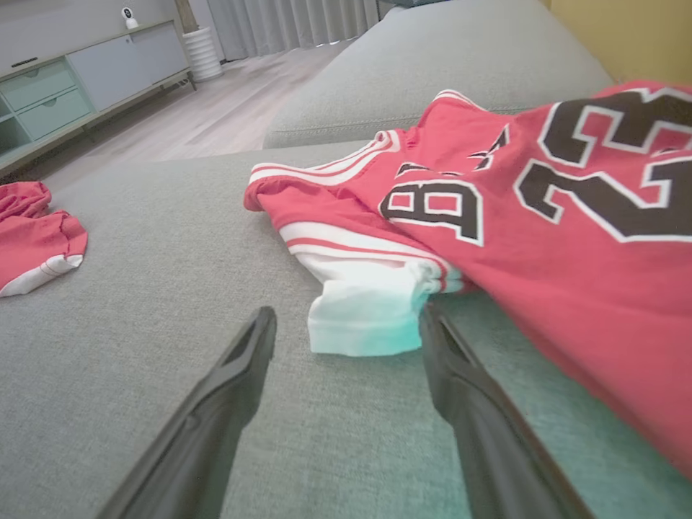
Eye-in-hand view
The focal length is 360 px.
### Depth-wise, point (19, 478) or point (303, 31): which comes first?
Point (19, 478).

### Not the pixel distance, the real one: how far is point (43, 483) from point (287, 429)?
12 centimeters.

### Determine whether point (318, 315) is positioned at a distance of less than 9 centimeters from the camera. Reply YES or NO.
NO.

### Quick one: point (644, 222) or point (64, 455), which is farther out from the camera?
Point (64, 455).

### Find the distance between point (43, 483) and the camera.
15 centimeters.

### Estimate, in the real 3D scene, the distance from point (303, 31) to point (64, 455).
403 centimeters.

